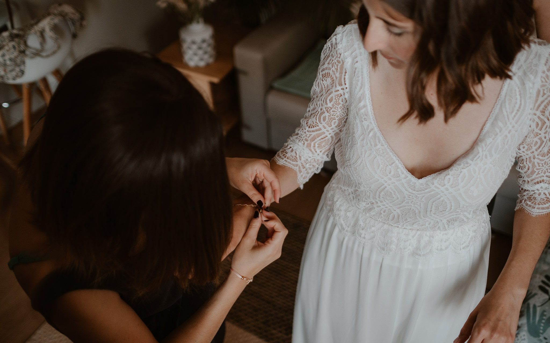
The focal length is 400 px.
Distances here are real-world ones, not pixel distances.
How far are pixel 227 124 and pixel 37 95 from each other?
155 cm

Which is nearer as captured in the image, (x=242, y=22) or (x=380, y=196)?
(x=380, y=196)

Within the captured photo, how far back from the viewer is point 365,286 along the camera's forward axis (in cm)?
105

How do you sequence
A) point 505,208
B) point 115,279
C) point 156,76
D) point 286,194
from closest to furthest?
point 156,76, point 115,279, point 286,194, point 505,208

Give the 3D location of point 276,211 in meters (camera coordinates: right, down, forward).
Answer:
(0.01, 0.23, 2.29)

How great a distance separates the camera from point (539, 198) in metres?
0.87

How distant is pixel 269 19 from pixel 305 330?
75.9 inches

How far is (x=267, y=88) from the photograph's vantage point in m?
2.36

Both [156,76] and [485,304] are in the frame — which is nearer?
[156,76]

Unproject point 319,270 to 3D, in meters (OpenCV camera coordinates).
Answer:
(0.12, 0.28, 1.12)

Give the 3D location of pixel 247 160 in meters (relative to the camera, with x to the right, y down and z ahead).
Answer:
(-0.07, -0.03, 1.01)

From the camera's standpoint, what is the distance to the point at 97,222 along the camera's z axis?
60 centimetres

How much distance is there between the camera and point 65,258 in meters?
0.64

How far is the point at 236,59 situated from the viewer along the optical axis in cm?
229

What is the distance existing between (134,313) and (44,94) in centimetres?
231

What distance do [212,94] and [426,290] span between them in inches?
74.1

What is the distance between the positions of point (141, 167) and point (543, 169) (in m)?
0.79

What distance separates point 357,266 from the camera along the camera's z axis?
1051 millimetres

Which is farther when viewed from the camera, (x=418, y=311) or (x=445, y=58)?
(x=418, y=311)

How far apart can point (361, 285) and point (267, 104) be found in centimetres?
149

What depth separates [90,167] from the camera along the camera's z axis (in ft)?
1.78

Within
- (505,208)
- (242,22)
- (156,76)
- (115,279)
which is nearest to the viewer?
(156,76)

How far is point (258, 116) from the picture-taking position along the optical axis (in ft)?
8.12
